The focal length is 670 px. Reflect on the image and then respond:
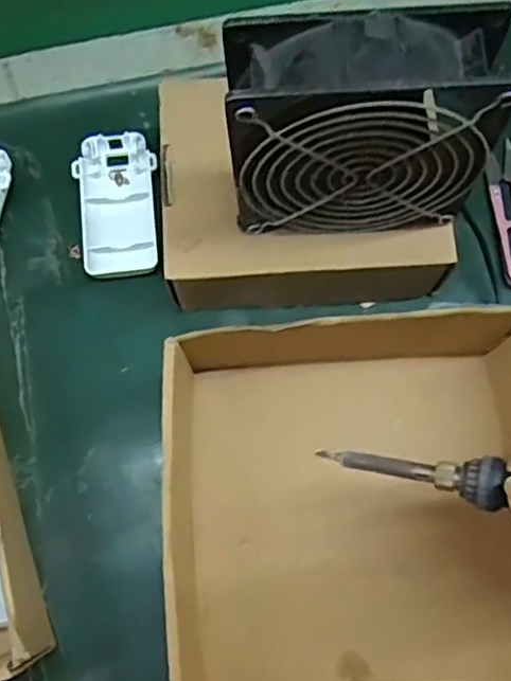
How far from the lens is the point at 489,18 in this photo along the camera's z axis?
0.946 feet

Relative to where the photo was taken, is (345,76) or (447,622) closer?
(345,76)

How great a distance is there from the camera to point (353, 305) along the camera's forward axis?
427 mm

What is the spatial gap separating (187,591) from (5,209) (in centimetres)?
26.7

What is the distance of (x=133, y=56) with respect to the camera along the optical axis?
1.513ft

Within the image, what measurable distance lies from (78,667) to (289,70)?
323 millimetres

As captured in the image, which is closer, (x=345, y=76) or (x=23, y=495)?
(x=345, y=76)

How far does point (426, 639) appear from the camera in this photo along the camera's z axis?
1.201 feet

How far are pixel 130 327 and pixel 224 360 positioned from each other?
0.068m

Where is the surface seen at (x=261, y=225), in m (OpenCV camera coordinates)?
(0.003, -0.063, 0.373)

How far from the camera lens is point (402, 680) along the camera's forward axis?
0.359 metres

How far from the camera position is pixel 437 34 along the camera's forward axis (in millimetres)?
285

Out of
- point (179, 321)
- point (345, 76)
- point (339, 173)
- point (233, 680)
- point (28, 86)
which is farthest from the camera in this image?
point (28, 86)

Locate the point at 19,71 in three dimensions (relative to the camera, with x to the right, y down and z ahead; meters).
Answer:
(-0.161, -0.184, 0.467)

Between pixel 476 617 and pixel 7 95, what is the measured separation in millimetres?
443

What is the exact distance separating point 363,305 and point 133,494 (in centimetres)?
18.3

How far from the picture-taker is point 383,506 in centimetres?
37.3

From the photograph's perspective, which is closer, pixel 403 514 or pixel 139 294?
pixel 403 514

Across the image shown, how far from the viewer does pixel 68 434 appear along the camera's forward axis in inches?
15.68

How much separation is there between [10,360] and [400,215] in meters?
0.247

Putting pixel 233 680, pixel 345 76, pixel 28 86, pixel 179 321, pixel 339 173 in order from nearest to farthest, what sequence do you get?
pixel 345 76
pixel 339 173
pixel 233 680
pixel 179 321
pixel 28 86

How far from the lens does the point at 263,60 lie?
0.293 metres

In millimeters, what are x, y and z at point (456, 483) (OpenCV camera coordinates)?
(87, 62, 289)
